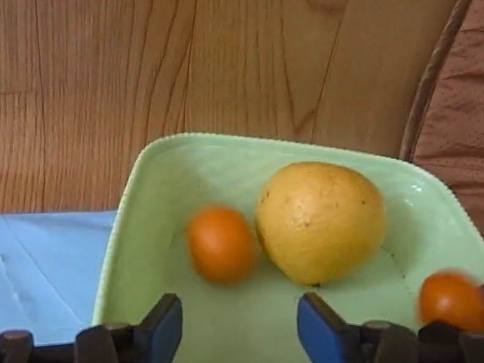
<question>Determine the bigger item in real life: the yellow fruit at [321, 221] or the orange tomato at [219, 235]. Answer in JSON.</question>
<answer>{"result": "yellow fruit"}</answer>
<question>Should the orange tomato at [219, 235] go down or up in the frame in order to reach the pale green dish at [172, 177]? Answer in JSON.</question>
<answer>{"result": "up"}</answer>
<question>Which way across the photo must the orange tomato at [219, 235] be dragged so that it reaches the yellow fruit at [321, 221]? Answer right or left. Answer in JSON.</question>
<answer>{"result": "right"}</answer>
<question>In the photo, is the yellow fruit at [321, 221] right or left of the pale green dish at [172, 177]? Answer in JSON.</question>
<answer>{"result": "right"}</answer>
